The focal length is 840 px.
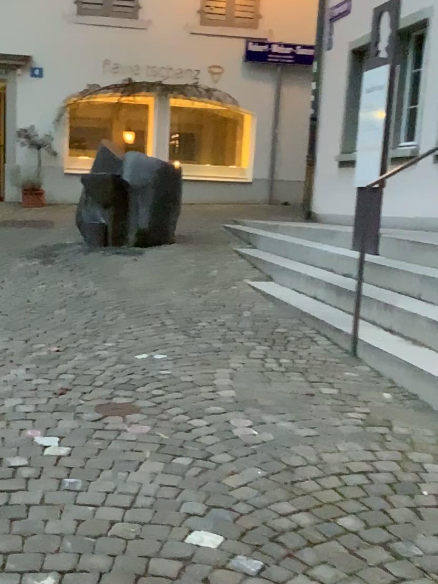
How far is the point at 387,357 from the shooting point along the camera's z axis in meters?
4.68

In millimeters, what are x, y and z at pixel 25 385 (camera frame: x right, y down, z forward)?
(-971, 468, 4137)

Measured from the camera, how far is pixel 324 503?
2.94 metres

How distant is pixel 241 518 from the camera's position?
9.16 ft

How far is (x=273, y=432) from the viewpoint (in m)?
3.63

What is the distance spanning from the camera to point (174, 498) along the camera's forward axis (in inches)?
115

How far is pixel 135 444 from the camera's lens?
3420 millimetres

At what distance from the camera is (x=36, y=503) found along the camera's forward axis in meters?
2.83

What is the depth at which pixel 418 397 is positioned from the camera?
4.18 meters

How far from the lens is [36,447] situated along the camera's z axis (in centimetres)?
331
